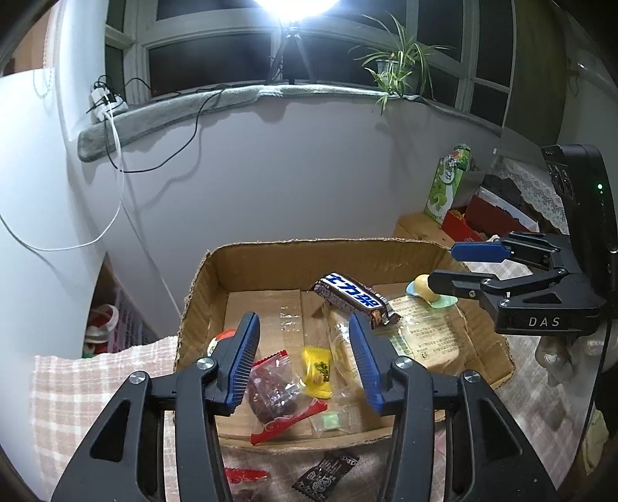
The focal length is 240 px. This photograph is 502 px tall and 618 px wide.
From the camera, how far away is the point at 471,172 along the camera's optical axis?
2.219ft

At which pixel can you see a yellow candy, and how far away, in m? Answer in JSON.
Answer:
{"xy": [318, 371], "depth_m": 0.180}

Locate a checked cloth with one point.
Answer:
(97, 382)

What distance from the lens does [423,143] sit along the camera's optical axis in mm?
655

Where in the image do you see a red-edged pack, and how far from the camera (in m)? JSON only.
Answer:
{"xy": [276, 390], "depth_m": 0.140}

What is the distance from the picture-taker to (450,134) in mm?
667

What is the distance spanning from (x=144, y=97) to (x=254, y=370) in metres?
1.288

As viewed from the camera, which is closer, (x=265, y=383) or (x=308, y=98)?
(x=265, y=383)

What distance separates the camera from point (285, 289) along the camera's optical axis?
0.255 meters

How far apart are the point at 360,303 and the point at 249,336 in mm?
105

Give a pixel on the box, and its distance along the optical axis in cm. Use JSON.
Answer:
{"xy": [270, 267], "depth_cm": 23.7}

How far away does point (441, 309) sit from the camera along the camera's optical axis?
7.60 inches

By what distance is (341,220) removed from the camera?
0.739 metres

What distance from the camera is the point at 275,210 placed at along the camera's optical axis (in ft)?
2.058

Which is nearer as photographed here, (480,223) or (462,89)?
(480,223)

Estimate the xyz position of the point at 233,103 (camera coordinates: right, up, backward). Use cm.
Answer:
(-14.9, 32.2, -40.9)

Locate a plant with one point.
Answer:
[394, 58]

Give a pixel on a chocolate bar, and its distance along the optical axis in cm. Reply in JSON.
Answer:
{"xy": [353, 299], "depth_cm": 18.3}

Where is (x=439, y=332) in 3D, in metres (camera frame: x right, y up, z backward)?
(0.118, -0.066, -0.177)

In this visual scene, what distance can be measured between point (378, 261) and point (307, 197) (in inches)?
16.96

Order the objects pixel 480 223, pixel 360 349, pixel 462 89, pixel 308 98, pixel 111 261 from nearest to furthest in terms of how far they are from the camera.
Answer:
pixel 360 349 → pixel 308 98 → pixel 111 261 → pixel 480 223 → pixel 462 89

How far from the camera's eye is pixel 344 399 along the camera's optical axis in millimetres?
163

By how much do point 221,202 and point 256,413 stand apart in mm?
518
